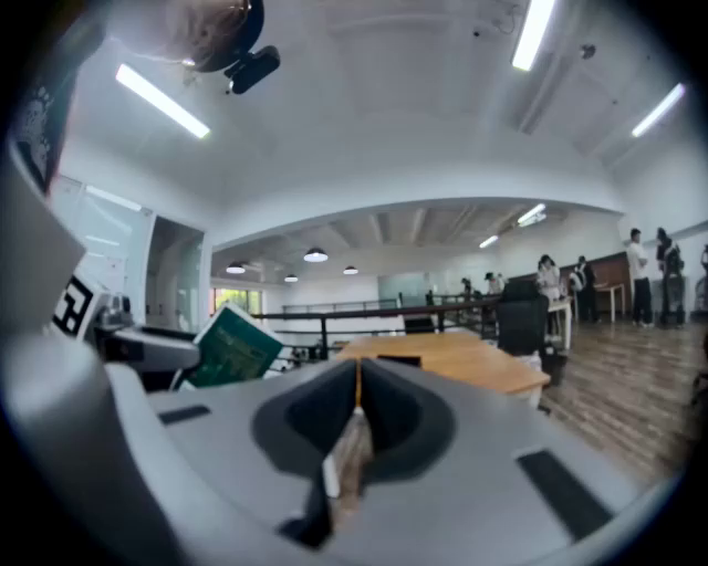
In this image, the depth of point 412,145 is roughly 1.87 meters.
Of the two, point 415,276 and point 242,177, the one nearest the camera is point 242,177.
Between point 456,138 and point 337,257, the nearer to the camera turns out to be point 456,138.
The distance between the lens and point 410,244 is 7.11 meters.
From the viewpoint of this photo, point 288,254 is 7.34 meters away.
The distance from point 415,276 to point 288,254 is 5.80 meters.
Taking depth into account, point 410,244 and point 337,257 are 3.32 meters apart.
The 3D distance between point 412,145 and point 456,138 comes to 0.69 meters.
